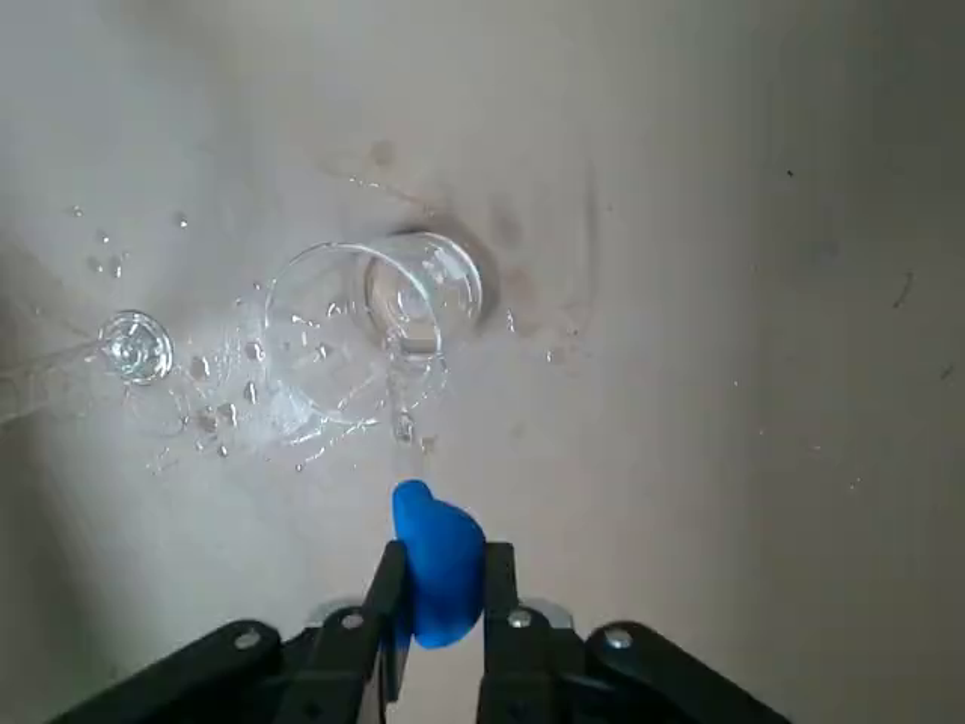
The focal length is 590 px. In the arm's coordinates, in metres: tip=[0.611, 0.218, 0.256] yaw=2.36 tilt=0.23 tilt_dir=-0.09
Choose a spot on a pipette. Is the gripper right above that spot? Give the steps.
Pipette: at (441, 573)
Where the gripper would land: (452, 569)
Offset right in the picture ≈ 0.001 m
Offset up in the picture ≈ 0.010 m
Picture right, in the arm's axes = (cos(yaw), sin(yaw)) = (cos(2.36), sin(2.36)) = (-0.710, 0.704)
Picture up, in the arm's axes = (-sin(yaw), cos(yaw)) = (-0.704, -0.710)
Move = offset right × picture right + offset up × picture up = 0.001 × (-0.710, 0.704) + 0.010 × (-0.704, -0.710) = (-0.008, -0.006) m
New position = tip + move = (0.611, 0.218) + (-0.008, -0.006) = (0.603, 0.212) m
Length of the move = √((-0.008)² + (-0.006)²) = 0.010 m
Lined up (within 0.02 m)? 0.010 < 0.02, so yes
